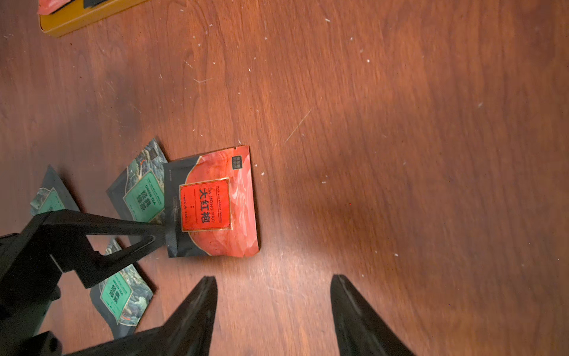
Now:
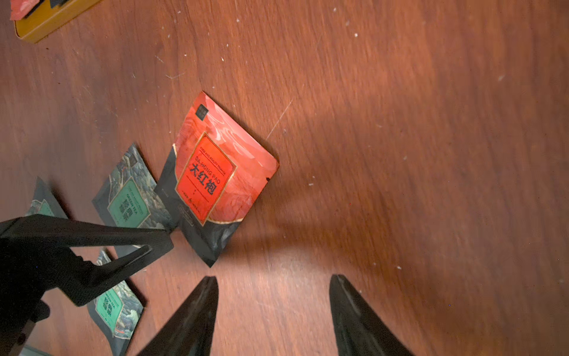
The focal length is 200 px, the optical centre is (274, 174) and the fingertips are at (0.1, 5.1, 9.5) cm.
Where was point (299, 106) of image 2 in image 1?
[317, 115]
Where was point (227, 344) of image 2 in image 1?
[236, 328]
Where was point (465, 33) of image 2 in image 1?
[454, 68]
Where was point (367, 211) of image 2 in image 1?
[372, 206]
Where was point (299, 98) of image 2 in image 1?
[317, 108]
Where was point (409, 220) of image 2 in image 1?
[406, 215]
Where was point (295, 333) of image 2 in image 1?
[302, 315]
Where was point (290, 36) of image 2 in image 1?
[312, 56]
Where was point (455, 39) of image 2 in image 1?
[446, 71]
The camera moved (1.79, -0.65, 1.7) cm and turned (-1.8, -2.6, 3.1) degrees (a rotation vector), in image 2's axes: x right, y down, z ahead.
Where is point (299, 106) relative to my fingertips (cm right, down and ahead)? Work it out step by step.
Same point in image 1: (317, 115)
Lens distortion: small
With the camera's turn undone = (317, 115) rotated by (1.8, 2.6, -3.1) degrees = (324, 105)
Disparity in x = 324 − 299 = 25 px
Pixels from centre = 324 − 274 = 50 px
Depth = (focal length × move right − pixels from centre × move ahead) ÷ disparity = (200 × 1.79 − 50 × 1.7) ÷ 25 = (358 − 85) ÷ 25 = 273 ÷ 25 = 10.9 cm
Right of the camera ≈ 1.4 cm
Down from the camera ≈ -3.5 cm
Offset = (right, down, depth) − fingertips = (1.4, -3.5, 10.9) − (0.1, 5.1, 9.5) = (1.3, -8.6, 1.4) cm
Is that point where the fingertips would close? no
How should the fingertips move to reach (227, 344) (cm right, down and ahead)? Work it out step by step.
Same point in image 1: (236, 328)
Lens distortion: small
With the camera's turn undone = (236, 328) rotated by (1.8, 2.6, -3.1) degrees = (254, 319)
Disparity in x = 254 − 227 = 27 px
Pixels from centre = 254 − 274 = -20 px
Depth = (focal length × move right − pixels from centre × move ahead) ÷ disparity = (200 × 1.79 − (-20) × 1.7) ÷ 27 = (358 − (-34)) ÷ 27 = 392 ÷ 27 = 14.5 cm
Right of the camera ≈ -3.4 cm
Down from the camera ≈ 11.5 cm
Offset = (right, down, depth) − fingertips = (-3.4, 11.5, 14.5) − (0.1, 5.1, 9.5) = (-3.5, 6.4, 5.0) cm
Is that point where the fingertips would close? no
